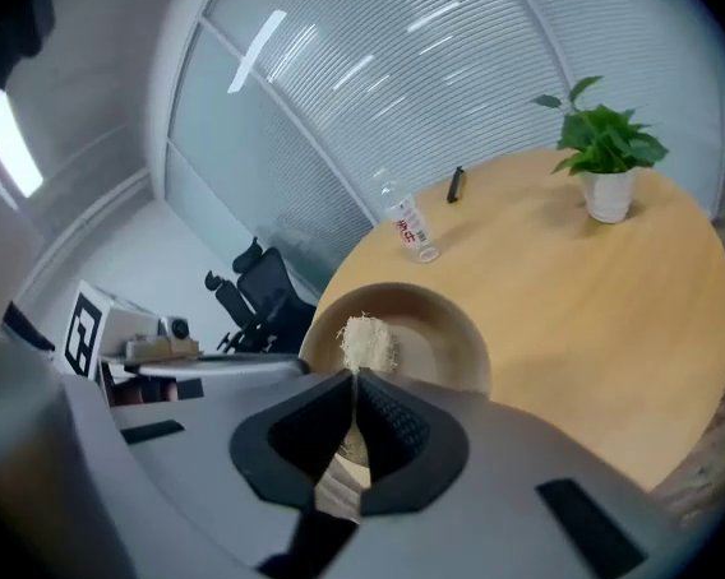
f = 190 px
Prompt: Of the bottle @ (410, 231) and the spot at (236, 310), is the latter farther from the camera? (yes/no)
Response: yes

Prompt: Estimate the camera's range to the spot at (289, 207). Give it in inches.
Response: about 48.0in

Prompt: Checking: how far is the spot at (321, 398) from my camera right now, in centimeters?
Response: about 7.8cm

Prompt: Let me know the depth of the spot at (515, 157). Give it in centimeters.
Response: about 48.1cm

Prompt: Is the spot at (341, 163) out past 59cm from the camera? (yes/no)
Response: yes

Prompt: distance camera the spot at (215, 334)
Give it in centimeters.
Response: about 206.1cm

